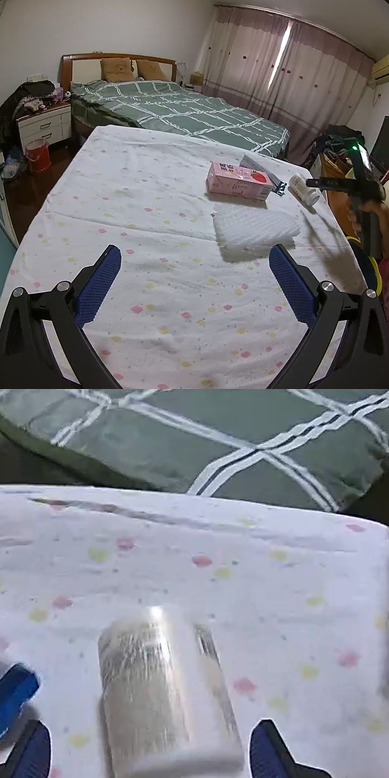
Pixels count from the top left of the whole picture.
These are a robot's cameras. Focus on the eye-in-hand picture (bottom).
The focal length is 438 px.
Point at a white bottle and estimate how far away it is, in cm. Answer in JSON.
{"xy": [167, 717], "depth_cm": 14.0}
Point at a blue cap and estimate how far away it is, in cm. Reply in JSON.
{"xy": [5, 707], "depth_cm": 17.8}
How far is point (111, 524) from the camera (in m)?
0.234
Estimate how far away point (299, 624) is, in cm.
19.5
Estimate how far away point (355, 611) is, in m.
0.192
